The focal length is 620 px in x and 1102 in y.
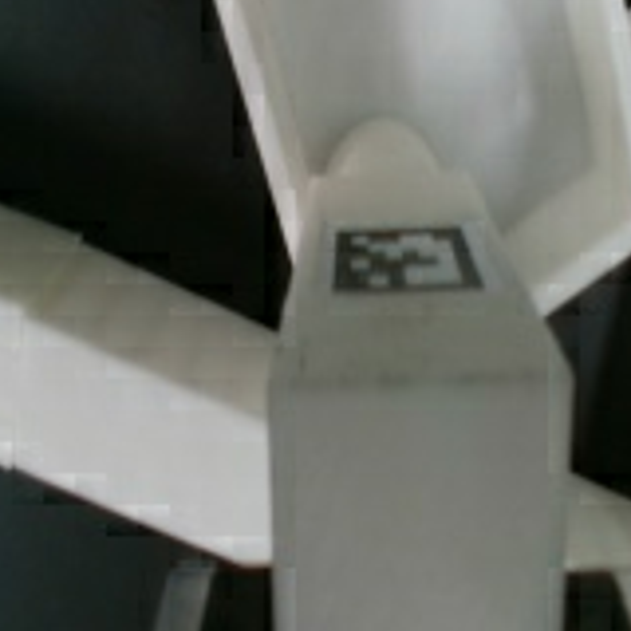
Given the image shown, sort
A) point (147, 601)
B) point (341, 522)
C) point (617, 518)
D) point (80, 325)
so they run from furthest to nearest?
point (147, 601) > point (617, 518) > point (80, 325) > point (341, 522)

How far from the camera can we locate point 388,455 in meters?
0.06

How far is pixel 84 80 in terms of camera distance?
0.15m

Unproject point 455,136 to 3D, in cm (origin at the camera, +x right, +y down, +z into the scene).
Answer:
(3.4, -2.5, 14.8)

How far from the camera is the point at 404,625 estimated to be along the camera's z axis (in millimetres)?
64

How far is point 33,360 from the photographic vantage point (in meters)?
0.14

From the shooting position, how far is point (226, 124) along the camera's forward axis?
152 millimetres

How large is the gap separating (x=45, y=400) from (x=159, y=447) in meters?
0.02

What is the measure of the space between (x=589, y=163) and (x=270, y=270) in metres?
0.08

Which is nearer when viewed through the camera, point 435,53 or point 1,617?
point 435,53

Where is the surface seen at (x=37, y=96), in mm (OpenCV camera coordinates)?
(-66, -29, 154)

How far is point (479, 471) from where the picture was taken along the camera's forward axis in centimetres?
6.0

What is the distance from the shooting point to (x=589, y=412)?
162mm

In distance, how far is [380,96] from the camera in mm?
148

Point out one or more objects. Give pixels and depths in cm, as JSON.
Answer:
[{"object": "white slotted chair panel", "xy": [510, 41], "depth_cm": 14.3}]

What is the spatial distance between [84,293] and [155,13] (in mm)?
40

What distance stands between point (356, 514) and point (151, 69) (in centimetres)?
10.8

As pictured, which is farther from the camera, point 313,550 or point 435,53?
point 435,53
